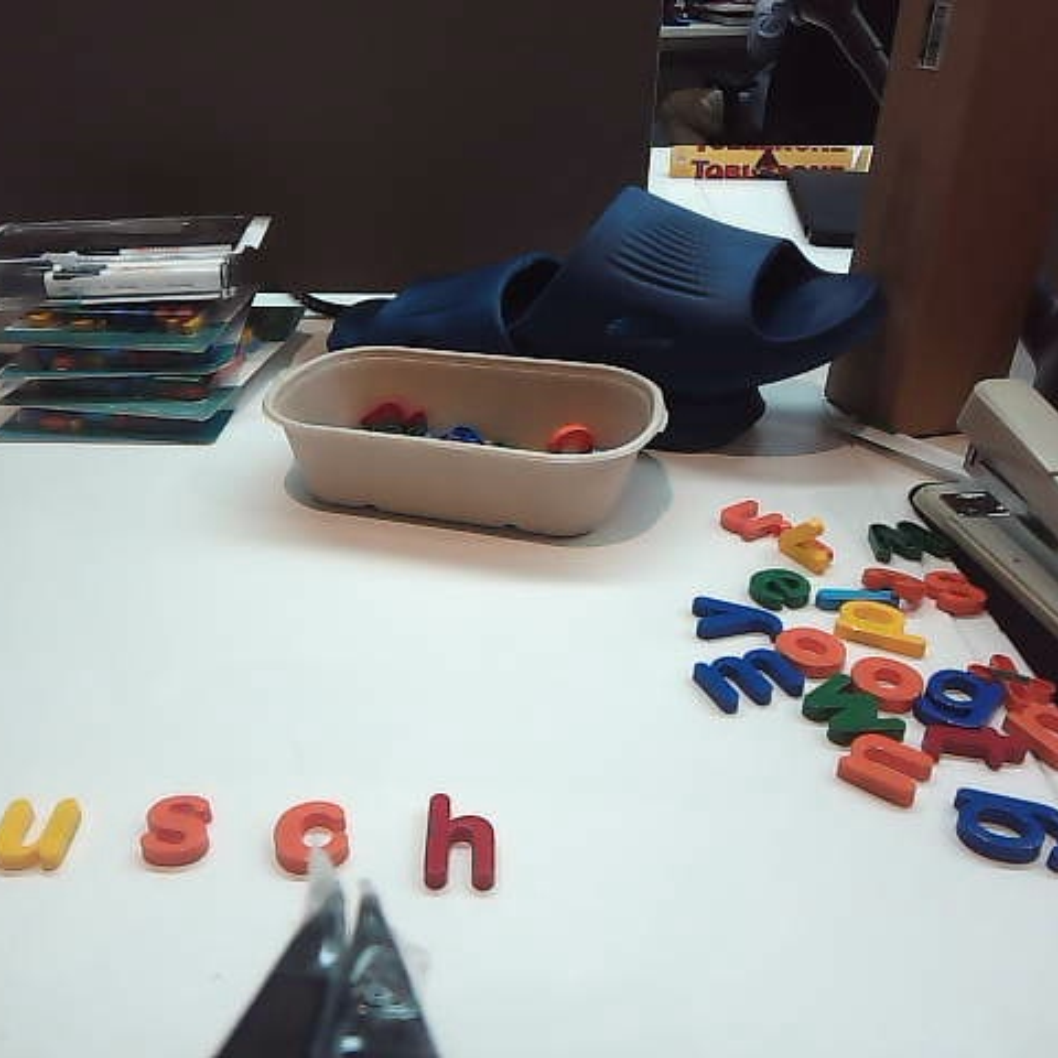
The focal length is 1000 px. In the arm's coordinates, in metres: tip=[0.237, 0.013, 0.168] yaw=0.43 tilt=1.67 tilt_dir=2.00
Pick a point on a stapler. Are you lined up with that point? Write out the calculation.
Stapler: pixel (1056, 519)
Spot straight below the gripper: below the picture
Error right in the picture ≈ 0.238 m
Error up in the picture ≈ 0.286 m
Picture right, in the arm's axes = (cos(yaw), sin(yaw)) = (cos(0.43), sin(0.43)) = (0.909, 0.417)
Picture up, in the arm's axes = (-sin(yaw), cos(yaw)) = (-0.417, 0.909)
Move = error right × picture right + error up × picture up = 0.238 × (0.909, 0.417) + 0.286 × (-0.417, 0.909) = (0.097, 0.359) m
Target = tip + move = (0.237, 0.013) + (0.097, 0.359) = (0.334, 0.372) m
Length of the move = √(0.097² + 0.359²) = 0.372 m
Lined up (within 0.02 m)? 0.372 ≥ 0.02, so no
